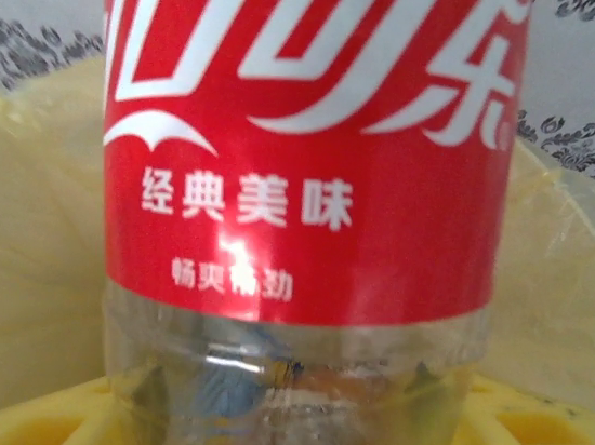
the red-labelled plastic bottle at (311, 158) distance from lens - 2.3 inches
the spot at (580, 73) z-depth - 10.1 inches
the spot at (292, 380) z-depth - 2.3 inches
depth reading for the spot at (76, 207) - 8.4 inches
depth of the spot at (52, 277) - 8.7 inches
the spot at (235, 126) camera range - 2.3 inches
